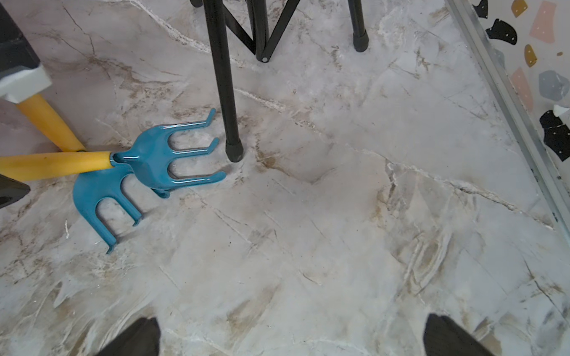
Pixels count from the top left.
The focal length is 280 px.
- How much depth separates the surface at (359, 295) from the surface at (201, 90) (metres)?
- 0.07 meters
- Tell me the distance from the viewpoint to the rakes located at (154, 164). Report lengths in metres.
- 0.30 meters
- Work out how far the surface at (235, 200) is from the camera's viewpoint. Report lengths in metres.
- 0.30 meters
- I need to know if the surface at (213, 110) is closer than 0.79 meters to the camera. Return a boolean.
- true
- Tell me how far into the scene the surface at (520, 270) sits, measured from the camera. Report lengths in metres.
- 0.27 meters
